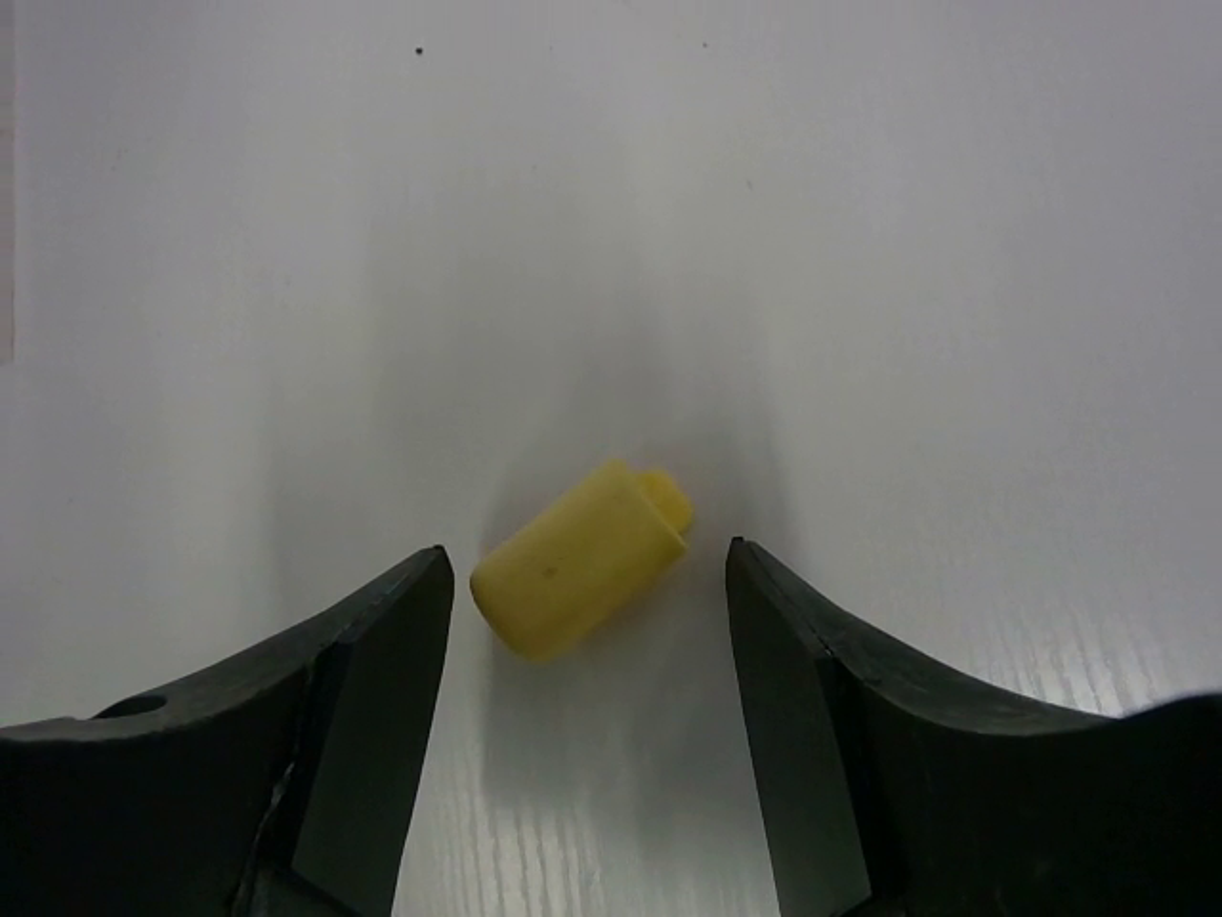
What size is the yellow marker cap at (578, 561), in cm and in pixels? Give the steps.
Actual size ≈ 4.4 cm
Edge pixels: (493, 625), (676, 488)
Size in the image = √((676 − 493)² + (625 − 488)²) = 229 px
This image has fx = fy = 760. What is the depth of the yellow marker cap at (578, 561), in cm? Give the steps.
Depth = focal length × actual size ÷ size in the image = 760 × 4.4 ÷ 229 = 14.6 cm
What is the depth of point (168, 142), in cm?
20.2
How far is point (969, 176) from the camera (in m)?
0.152
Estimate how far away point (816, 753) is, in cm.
8.5
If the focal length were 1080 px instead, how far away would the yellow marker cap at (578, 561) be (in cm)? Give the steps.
Depth = focal length × actual size ÷ size in the image = 1080 × 4.4 ÷ 229 = 20.8 cm
